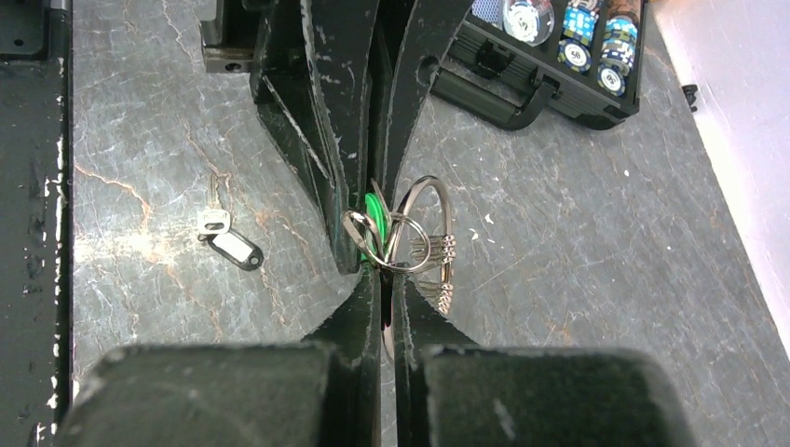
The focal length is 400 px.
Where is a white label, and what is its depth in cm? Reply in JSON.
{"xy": [228, 242], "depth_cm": 32.4}
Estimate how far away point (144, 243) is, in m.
0.308
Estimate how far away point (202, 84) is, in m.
0.356
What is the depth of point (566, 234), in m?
0.425
